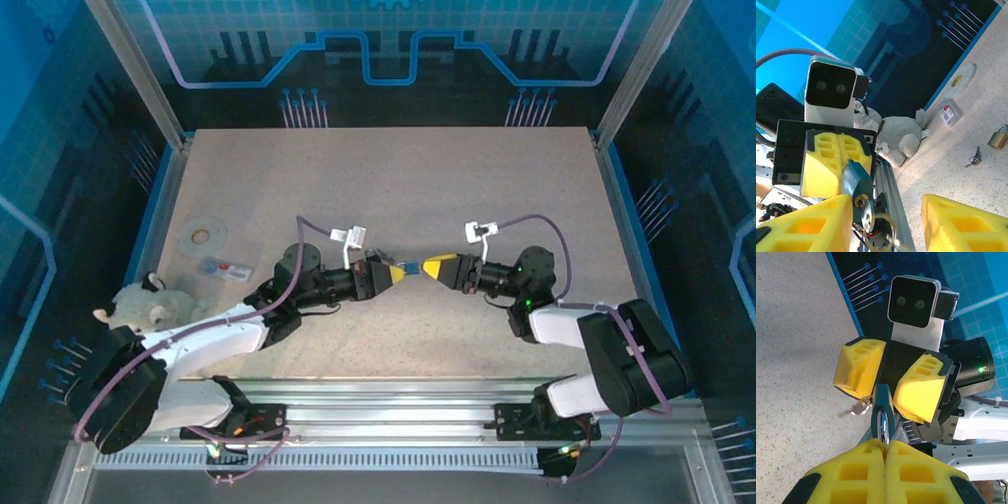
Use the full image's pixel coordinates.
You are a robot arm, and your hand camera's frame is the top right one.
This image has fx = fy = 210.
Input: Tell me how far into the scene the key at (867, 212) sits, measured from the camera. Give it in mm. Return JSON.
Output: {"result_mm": 98}
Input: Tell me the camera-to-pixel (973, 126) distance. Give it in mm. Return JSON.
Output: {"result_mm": 417}
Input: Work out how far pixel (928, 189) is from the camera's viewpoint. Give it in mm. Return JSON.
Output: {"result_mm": 428}
